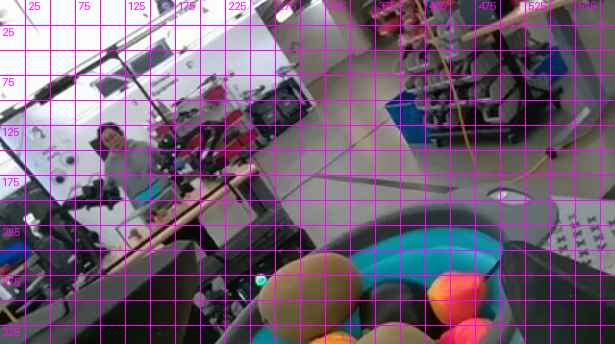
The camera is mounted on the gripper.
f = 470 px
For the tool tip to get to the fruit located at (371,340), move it 0.020 metres to the right, 0.094 metres down and 0.092 metres forward.
